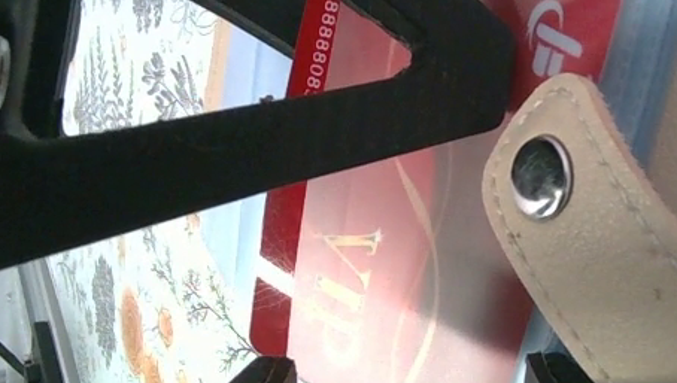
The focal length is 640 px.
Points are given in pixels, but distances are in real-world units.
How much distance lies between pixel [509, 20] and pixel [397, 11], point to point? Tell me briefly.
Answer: 2.1 cm or so.
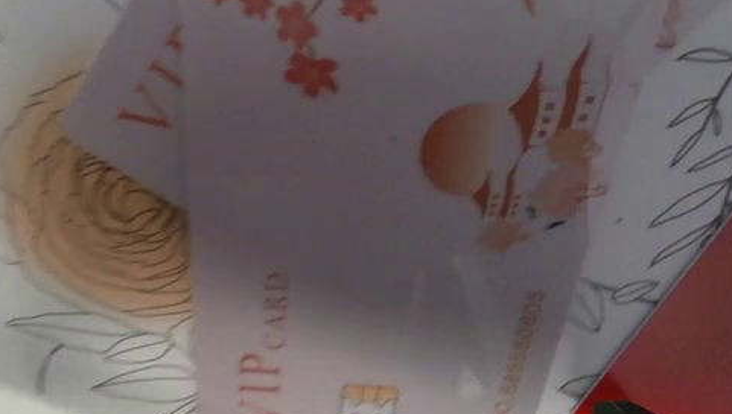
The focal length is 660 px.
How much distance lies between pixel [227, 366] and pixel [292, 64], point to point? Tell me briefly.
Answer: 4.9 cm or so.
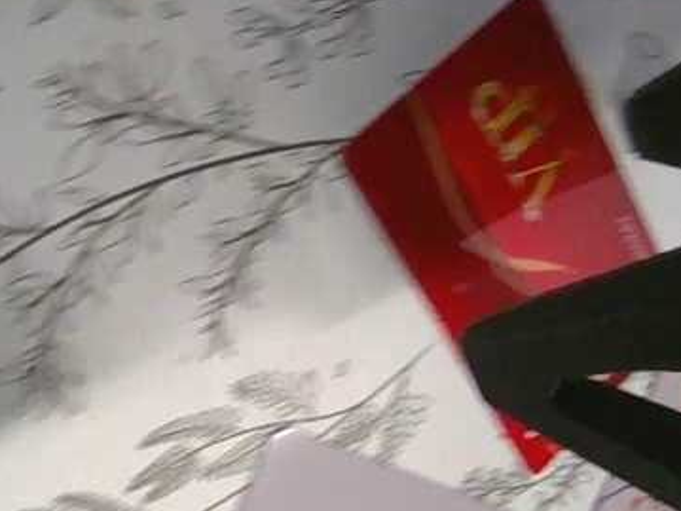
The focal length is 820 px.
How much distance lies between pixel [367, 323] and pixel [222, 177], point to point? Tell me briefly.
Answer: 3.9 cm or so.
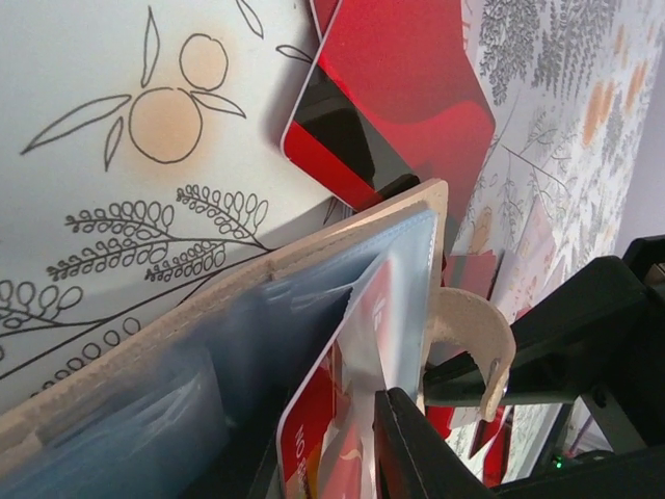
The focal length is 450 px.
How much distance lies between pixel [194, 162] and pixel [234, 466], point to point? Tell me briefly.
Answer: 4.4 cm or so.
